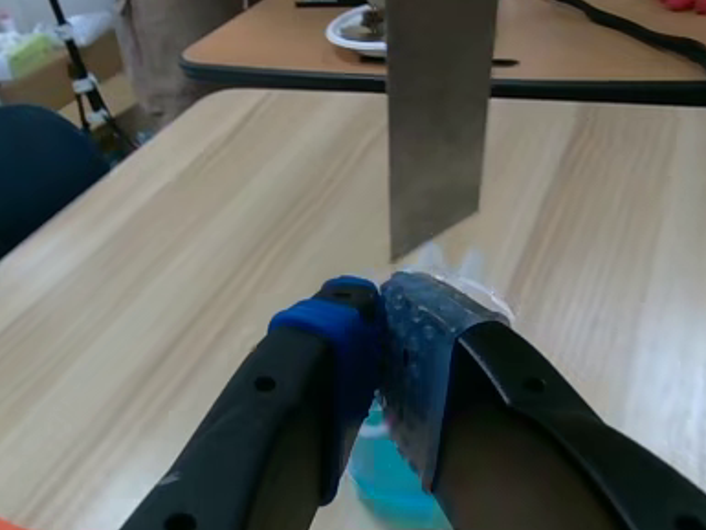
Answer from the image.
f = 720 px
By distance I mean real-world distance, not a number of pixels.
pixel (562, 35) / pixel (211, 109) distance: 0.38 m.
greater camera distance (pixel (204, 149), pixel (321, 444)): Pixel (204, 149).
estimated 3D distance, pixel (321, 444) to pixel (204, 149): 0.62 m.
pixel (562, 35) depth (from camera): 0.78 m.
